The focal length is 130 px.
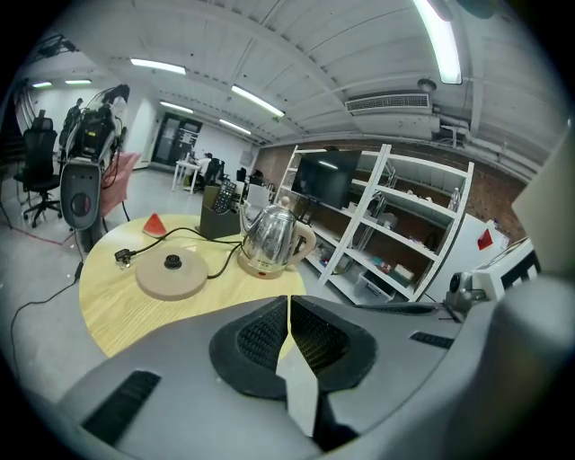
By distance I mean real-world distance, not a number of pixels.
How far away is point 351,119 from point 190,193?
13.828ft

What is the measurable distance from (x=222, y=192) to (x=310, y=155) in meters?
2.036

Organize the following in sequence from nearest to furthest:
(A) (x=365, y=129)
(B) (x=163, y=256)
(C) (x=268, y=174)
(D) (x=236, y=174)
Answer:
(B) (x=163, y=256) < (A) (x=365, y=129) < (D) (x=236, y=174) < (C) (x=268, y=174)

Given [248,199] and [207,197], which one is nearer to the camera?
[207,197]

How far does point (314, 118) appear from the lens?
2.786m

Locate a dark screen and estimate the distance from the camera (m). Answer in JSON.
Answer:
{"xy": [329, 178], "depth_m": 1.651}

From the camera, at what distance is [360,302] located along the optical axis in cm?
129.8

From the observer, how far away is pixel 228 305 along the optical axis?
23.9 cm

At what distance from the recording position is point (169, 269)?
22.1cm

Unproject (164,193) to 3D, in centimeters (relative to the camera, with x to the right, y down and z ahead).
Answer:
(-279.9, -81.4, 240.7)

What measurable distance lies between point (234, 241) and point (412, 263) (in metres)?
2.116

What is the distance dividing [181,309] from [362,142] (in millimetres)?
3248

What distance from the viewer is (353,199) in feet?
7.340

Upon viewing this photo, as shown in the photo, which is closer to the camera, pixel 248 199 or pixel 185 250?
pixel 185 250

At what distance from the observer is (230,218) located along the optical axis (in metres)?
0.479

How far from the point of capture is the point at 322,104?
215.5 centimetres

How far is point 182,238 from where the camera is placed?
13.93 inches

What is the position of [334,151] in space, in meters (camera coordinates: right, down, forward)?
(0.618, -1.037, 1.606)
